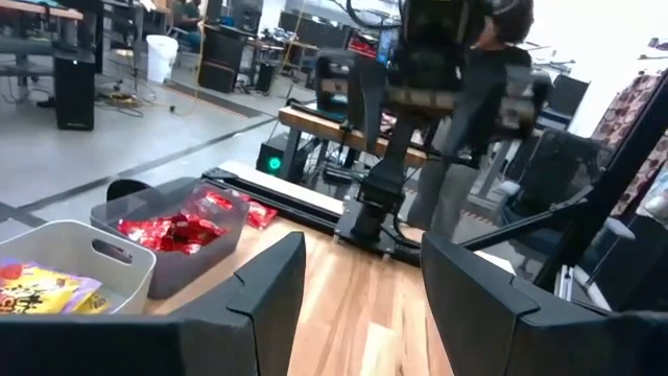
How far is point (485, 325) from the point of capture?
2.73 inches

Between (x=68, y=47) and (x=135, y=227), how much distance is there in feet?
11.660

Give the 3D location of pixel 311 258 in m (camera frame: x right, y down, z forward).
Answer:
(-0.045, 0.124, 0.619)

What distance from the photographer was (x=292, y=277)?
0.084m

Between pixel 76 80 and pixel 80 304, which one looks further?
pixel 76 80

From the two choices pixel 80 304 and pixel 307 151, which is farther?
pixel 307 151

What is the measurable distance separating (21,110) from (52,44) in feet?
2.107

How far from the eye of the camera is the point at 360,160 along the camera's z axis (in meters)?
3.179

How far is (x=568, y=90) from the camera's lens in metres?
3.715

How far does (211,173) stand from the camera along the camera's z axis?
0.771 meters

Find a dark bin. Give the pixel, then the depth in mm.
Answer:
[172,224], 531 mm

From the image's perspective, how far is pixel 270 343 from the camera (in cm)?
6.7

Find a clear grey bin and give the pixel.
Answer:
(188,268)

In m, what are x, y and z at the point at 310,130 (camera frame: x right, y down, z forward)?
(-0.135, -0.320, 1.784)

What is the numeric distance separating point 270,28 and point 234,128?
1.984 metres

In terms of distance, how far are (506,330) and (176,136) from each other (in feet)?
12.403

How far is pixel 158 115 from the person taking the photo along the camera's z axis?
3.776 metres

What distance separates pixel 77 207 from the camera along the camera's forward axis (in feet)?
6.361

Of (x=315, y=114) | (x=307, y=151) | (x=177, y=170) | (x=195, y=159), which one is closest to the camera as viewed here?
(x=315, y=114)
